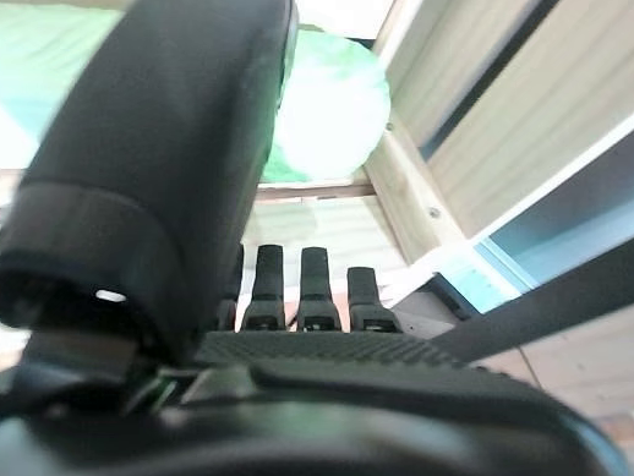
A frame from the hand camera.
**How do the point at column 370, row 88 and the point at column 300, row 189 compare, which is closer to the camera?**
point at column 370, row 88

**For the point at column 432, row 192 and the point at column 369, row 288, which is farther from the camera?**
point at column 432, row 192

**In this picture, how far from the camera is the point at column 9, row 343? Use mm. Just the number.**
164

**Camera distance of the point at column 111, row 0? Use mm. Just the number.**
165

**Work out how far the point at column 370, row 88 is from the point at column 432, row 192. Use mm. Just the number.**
80

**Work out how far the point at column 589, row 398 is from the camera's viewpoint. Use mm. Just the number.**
220

